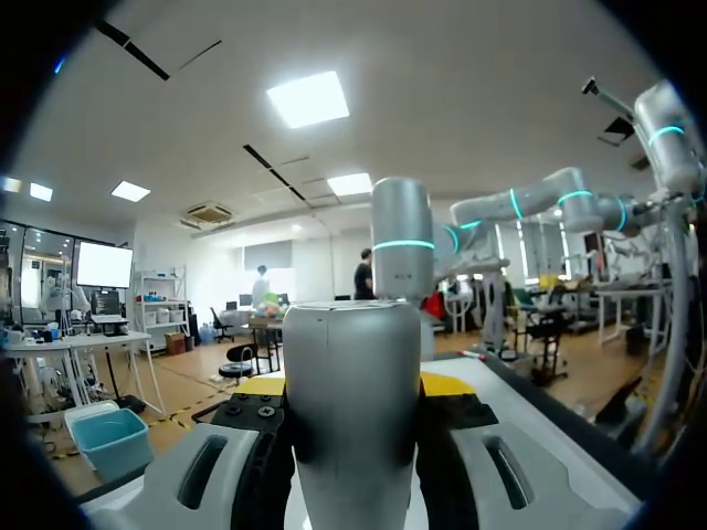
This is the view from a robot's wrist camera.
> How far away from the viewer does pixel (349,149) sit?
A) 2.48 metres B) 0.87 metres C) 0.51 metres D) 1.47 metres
A) 2.48 metres
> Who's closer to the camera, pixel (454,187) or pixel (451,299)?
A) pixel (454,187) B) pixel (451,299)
A) pixel (454,187)
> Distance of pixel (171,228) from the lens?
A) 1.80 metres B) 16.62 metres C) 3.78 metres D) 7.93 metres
C) 3.78 metres
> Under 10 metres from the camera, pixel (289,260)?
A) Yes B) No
A) Yes
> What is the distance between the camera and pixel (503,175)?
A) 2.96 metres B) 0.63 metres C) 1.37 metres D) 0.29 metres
A) 2.96 metres
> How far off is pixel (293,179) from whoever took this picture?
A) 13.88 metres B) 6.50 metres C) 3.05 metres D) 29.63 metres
C) 3.05 metres
